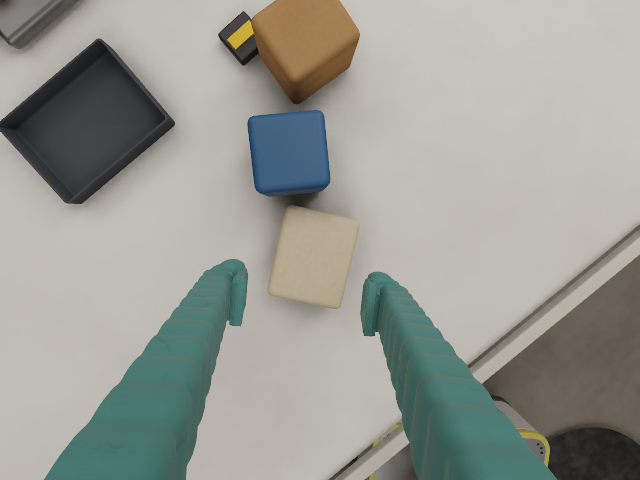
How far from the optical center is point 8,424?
1.571 ft

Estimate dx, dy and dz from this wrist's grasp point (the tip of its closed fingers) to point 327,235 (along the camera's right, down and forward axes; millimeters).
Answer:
(21, -51, 120)

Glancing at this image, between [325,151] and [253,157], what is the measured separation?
7.4 centimetres

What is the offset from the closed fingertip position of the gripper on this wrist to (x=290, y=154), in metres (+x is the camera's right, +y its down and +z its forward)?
(-0.018, -0.133, 0.071)

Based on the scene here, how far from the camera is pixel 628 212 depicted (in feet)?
1.633

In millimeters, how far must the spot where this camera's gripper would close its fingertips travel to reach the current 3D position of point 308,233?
130

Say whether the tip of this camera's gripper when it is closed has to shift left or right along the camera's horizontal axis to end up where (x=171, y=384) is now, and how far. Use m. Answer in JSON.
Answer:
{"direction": "left", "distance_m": 0.031}

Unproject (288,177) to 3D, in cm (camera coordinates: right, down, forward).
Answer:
(-3.2, -6.4, 37.2)

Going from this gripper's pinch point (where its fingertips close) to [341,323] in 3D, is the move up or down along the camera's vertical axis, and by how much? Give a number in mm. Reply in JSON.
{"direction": "down", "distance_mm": 67}

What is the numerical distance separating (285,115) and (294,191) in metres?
0.079

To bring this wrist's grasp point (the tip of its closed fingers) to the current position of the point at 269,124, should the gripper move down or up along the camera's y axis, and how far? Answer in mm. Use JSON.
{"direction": "up", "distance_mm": 162}

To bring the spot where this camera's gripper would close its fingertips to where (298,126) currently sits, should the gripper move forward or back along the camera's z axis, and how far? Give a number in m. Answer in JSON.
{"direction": "forward", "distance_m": 0.070}

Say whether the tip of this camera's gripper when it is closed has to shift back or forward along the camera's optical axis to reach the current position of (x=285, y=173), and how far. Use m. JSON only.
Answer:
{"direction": "forward", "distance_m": 0.073}

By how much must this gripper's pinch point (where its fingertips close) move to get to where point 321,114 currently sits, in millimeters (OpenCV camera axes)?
(14, -174, 72)

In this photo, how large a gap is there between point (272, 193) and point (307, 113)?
3.56 inches

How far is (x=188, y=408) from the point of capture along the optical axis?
0.331ft

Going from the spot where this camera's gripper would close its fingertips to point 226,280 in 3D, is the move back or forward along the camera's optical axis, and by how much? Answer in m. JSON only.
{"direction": "back", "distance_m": 0.045}

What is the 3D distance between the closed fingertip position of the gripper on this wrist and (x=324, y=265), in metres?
0.125

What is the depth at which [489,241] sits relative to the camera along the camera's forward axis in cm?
49.1

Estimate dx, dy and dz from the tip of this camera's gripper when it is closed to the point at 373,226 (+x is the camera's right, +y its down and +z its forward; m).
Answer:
(0.083, -0.064, 0.182)
